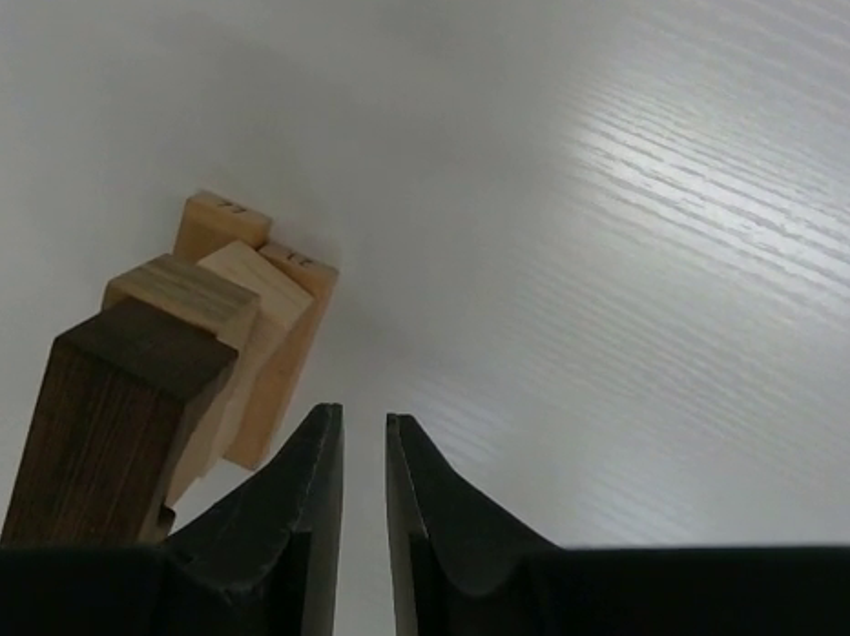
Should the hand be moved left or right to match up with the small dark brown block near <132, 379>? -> left
